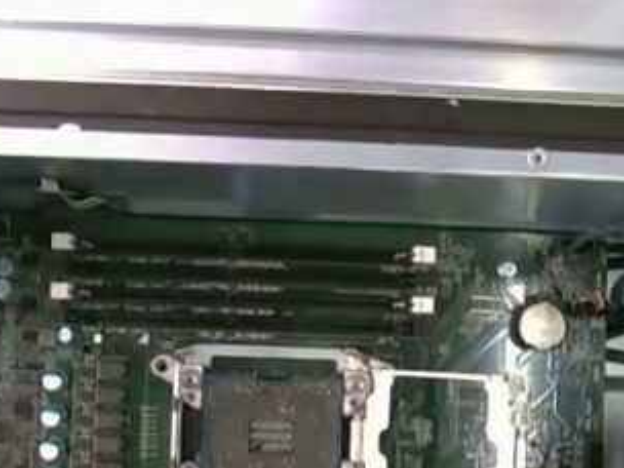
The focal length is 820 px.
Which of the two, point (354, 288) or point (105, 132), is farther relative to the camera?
point (354, 288)

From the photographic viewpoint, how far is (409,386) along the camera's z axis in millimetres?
346

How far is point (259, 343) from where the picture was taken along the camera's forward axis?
0.342m

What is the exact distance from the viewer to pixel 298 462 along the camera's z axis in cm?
33.5

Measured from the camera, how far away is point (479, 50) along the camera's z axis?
393 millimetres

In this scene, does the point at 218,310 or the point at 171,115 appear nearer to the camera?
the point at 171,115

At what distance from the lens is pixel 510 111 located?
20.8 centimetres

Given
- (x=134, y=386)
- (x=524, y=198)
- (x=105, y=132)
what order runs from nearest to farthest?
(x=105, y=132)
(x=524, y=198)
(x=134, y=386)

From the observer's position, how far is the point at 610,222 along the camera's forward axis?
337 mm

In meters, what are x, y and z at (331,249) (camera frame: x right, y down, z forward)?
(0.008, 0.007, 0.350)

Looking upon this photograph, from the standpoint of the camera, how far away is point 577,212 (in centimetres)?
31.6

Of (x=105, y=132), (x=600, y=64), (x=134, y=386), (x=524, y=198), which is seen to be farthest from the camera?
(x=600, y=64)

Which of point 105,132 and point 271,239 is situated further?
point 271,239

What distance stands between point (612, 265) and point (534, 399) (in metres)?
0.073

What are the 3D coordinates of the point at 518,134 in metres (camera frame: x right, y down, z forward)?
(0.050, -0.024, 0.208)

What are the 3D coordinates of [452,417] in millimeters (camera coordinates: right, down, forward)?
(60, 79, 347)

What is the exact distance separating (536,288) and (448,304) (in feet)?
0.129

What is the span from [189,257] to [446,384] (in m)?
0.122

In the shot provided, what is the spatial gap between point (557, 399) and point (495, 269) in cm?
6.2

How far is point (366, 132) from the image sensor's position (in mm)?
204

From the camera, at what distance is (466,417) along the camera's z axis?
34.7 centimetres

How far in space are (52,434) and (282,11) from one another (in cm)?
21.6

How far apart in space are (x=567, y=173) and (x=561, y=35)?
210 mm
